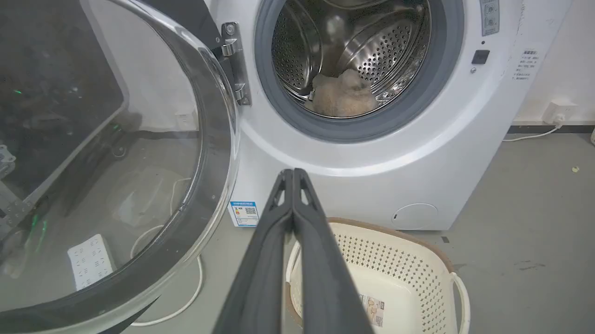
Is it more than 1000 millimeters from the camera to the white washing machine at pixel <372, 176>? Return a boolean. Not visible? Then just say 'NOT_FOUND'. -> false
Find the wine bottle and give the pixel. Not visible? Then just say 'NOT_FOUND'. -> NOT_FOUND
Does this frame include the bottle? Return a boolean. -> false
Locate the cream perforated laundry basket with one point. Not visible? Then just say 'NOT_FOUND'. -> <418, 259>
